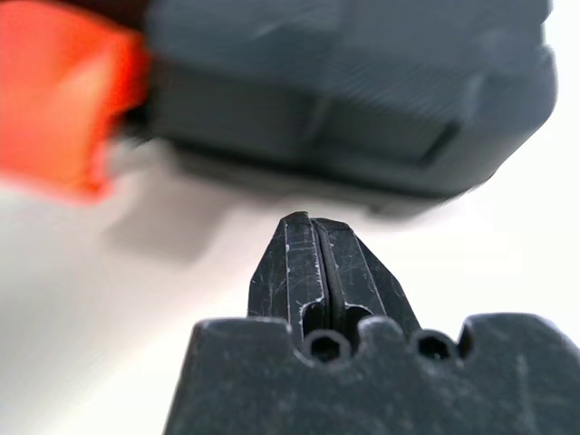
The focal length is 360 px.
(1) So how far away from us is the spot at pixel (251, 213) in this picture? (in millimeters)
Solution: 129
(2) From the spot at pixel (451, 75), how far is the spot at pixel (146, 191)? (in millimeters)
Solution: 100
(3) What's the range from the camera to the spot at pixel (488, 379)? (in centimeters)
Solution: 4.5
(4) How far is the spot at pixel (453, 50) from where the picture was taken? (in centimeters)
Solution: 8.6
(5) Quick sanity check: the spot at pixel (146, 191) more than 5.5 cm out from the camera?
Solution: Yes
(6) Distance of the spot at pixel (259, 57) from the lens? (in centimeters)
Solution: 7.8
